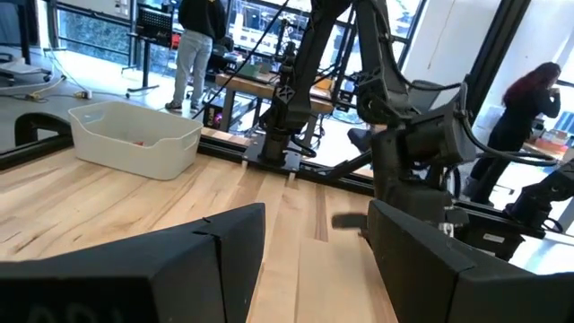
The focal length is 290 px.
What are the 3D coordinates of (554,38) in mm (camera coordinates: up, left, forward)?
(1453, -3055, 3319)

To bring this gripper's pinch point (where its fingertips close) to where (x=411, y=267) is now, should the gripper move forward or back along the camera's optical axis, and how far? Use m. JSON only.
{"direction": "back", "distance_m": 0.036}

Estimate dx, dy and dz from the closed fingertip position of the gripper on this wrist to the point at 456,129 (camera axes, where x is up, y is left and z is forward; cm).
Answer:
(6.0, -18.9, 23.5)

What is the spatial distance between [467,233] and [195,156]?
0.641m

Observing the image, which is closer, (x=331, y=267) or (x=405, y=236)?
(x=405, y=236)

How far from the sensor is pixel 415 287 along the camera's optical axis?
0.073m

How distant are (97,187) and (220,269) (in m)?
0.467

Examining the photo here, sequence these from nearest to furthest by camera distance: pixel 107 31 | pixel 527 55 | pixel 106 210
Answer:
1. pixel 106 210
2. pixel 527 55
3. pixel 107 31

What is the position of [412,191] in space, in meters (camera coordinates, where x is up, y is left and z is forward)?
(-0.033, -0.146, 0.346)

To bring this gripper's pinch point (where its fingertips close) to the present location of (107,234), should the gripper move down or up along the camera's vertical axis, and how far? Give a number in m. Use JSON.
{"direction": "down", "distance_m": 0.068}

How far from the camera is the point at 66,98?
325.3cm

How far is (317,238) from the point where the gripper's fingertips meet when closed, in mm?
364

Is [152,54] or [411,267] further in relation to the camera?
[152,54]

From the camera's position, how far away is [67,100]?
10.517ft

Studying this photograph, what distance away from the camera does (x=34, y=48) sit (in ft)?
13.246

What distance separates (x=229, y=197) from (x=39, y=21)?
5.321m

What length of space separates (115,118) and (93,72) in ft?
15.389

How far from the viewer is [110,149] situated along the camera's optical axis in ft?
1.591

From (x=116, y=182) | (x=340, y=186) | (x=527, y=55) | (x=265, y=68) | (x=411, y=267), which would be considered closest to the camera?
(x=411, y=267)

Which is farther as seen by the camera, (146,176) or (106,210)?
(146,176)

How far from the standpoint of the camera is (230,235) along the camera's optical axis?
0.072 meters

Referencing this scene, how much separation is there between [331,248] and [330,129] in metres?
3.013

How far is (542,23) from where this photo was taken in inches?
130.51

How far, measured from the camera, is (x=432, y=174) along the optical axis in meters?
0.380

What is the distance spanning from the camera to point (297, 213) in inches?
20.26

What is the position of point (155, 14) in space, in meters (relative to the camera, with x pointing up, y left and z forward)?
(2.004, 1.804, 3.861)

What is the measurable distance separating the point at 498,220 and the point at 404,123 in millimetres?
461
